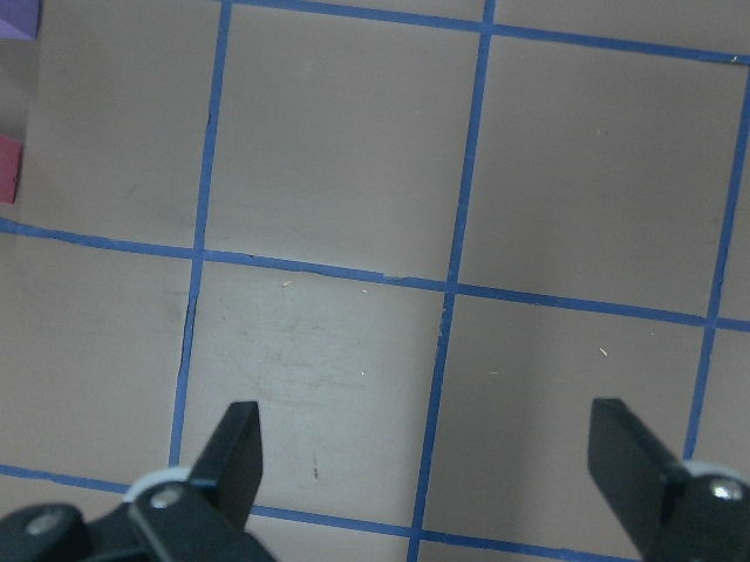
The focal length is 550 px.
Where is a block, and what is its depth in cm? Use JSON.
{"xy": [8, 146], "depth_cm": 50.6}
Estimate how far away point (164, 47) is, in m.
0.51
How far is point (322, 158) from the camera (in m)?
0.51
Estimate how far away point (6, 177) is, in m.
0.51
